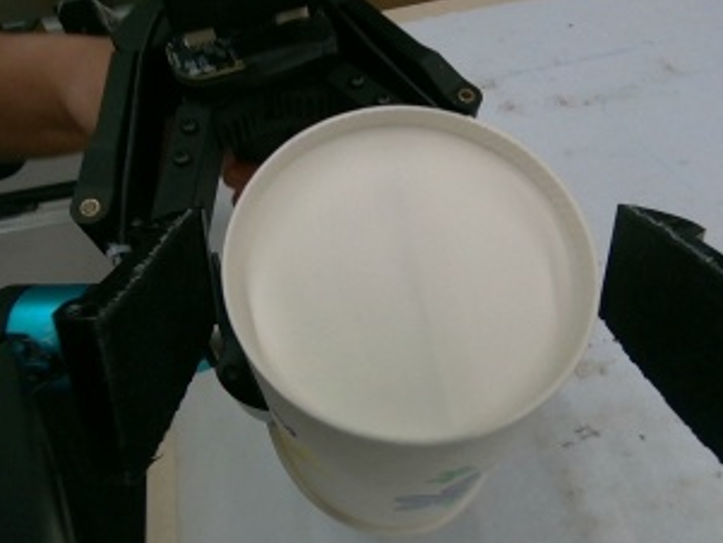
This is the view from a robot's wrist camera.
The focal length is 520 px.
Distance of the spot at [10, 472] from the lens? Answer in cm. Roughly 4.9 cm.
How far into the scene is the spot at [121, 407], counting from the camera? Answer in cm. Roughly 6.6 cm.
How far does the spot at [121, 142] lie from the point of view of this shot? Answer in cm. Roughly 13.4 cm.
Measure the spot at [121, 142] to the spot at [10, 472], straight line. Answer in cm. Roughly 10.3 cm.
